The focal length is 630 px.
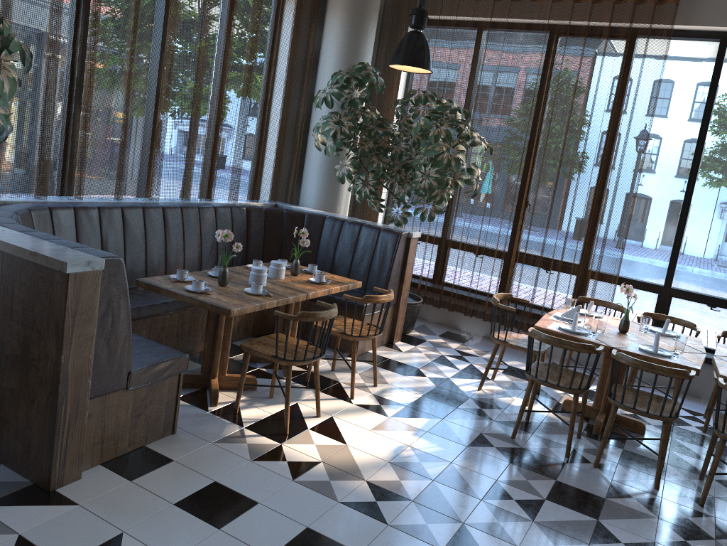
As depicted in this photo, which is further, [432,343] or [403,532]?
[432,343]

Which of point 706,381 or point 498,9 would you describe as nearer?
point 706,381

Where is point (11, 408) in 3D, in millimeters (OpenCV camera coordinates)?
(-1767, 814, 3160)

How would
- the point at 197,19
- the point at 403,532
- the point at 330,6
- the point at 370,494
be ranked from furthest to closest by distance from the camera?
1. the point at 330,6
2. the point at 197,19
3. the point at 370,494
4. the point at 403,532

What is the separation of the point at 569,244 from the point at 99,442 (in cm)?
495

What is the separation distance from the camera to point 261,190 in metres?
6.96

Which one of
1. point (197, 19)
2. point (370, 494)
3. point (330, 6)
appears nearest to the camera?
point (370, 494)

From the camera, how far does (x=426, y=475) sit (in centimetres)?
380

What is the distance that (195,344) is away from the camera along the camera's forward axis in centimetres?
522

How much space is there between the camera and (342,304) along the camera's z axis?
5808 mm

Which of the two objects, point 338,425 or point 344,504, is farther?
point 338,425

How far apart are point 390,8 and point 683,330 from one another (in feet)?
15.8

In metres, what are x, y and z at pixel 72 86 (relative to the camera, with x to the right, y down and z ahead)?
(-2.17, -1.19, 4.68)

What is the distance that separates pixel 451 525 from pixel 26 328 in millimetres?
2375

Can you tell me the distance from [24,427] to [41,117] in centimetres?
240

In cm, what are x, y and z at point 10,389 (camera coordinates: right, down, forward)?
(-177, 72, 316)

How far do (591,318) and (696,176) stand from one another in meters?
2.36

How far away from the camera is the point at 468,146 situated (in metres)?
6.40

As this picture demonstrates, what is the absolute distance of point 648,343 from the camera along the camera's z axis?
481 centimetres

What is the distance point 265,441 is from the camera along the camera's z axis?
3.92 metres

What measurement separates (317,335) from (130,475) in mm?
1904

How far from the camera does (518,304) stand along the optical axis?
272 inches

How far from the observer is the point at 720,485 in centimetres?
430
